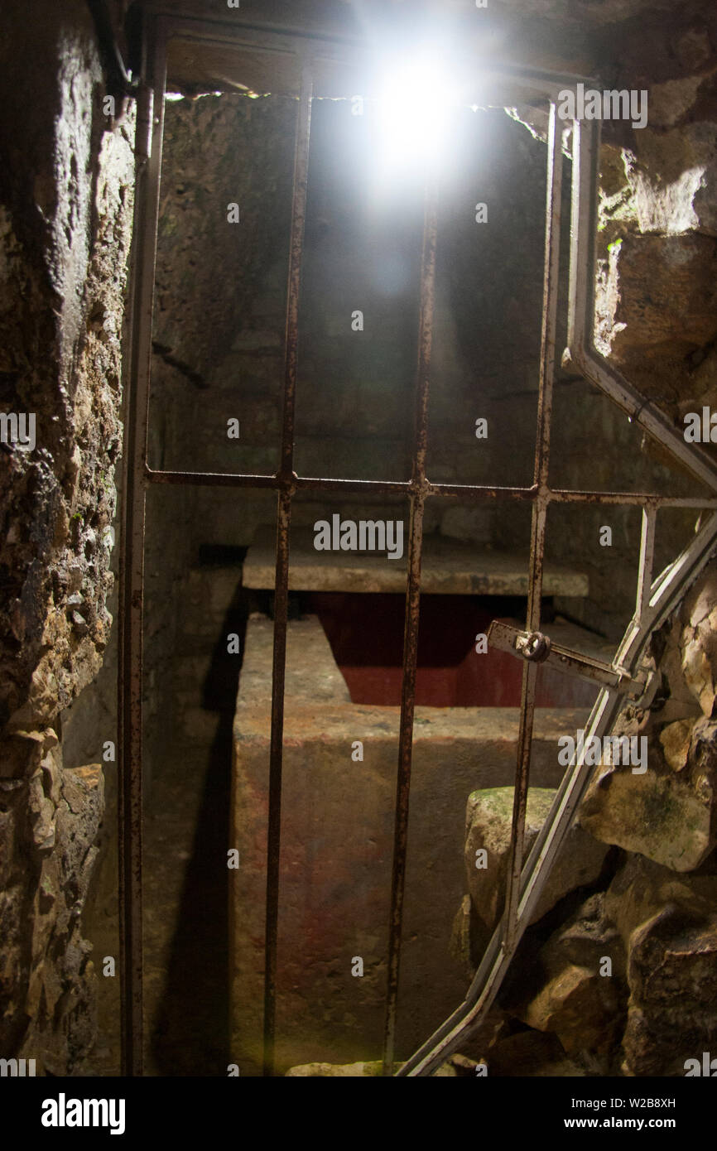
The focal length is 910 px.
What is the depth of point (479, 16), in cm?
137.6
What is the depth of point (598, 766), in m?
1.559
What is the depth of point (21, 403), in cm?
118.4
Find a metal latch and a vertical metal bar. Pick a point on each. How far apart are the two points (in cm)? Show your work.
Metal latch: at (566, 660), depth ≈ 147.8 cm
Vertical metal bar: at (133, 557), depth ≈ 138.6 cm
Difference in the image plane ≈ 70.3 cm
Depth difference = 147.8 − 138.6 = 9.2 cm
Distance = √(difference in the image plane² + depth difference²) = √(70.3² + 9.2²) = 70.9 cm
